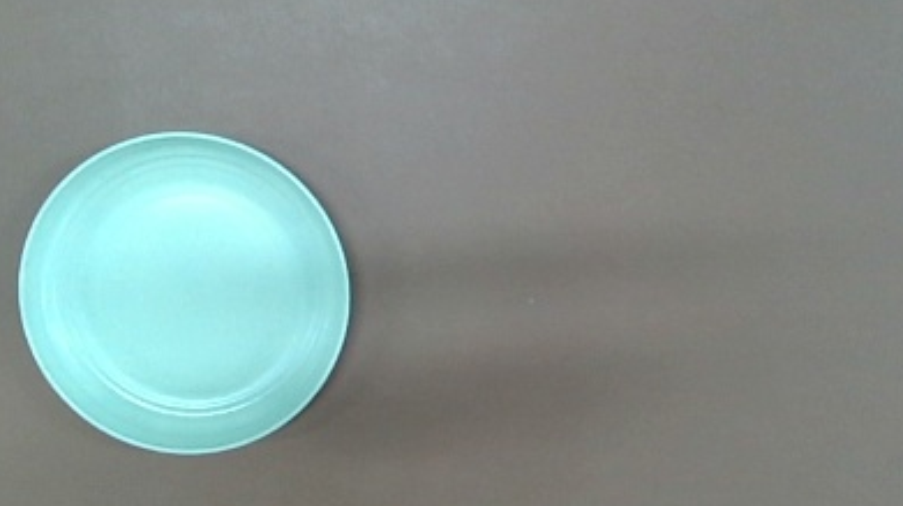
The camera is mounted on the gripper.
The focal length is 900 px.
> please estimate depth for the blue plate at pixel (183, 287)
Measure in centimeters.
It's about 56.0 centimeters away.
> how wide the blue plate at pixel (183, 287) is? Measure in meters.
Best guess: 0.197 meters.
